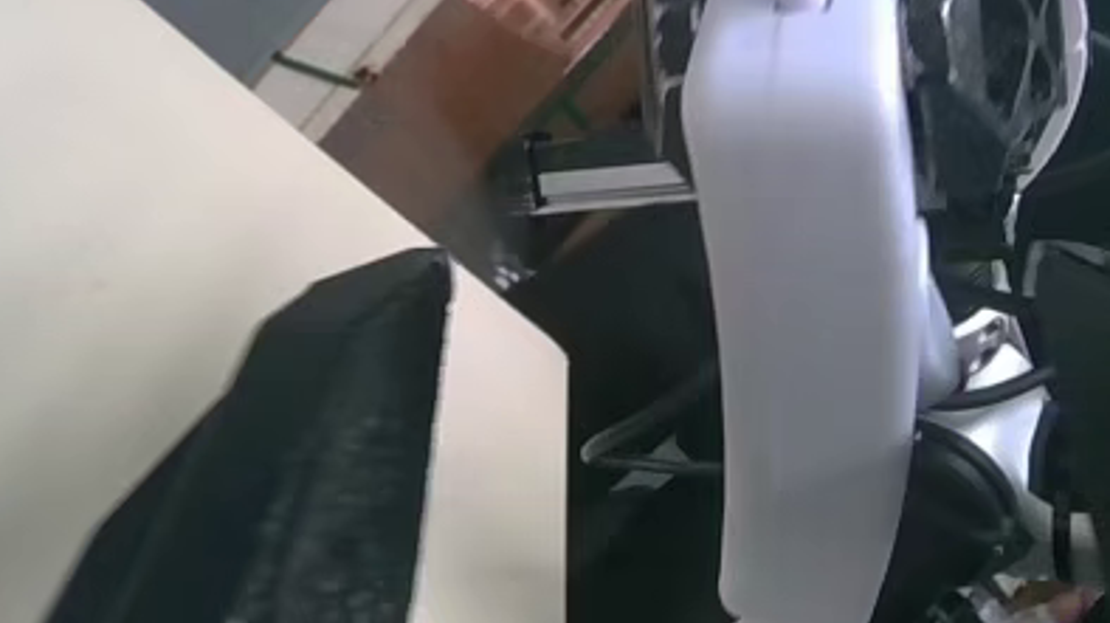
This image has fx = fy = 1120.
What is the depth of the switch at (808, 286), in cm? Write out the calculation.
Actual span ≈ 1.6 cm
Endpoints: (713, 294), (932, 276)
Span in pixels = √((932 − 713)² + (294 − 276)²) = 220 px
Depth = focal length × actual span ÷ span in pixels = 1120 × 1.6 ÷ 220 = 8.1 cm
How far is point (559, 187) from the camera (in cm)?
17.5
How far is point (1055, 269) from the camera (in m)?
0.10
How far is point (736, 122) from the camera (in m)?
0.08
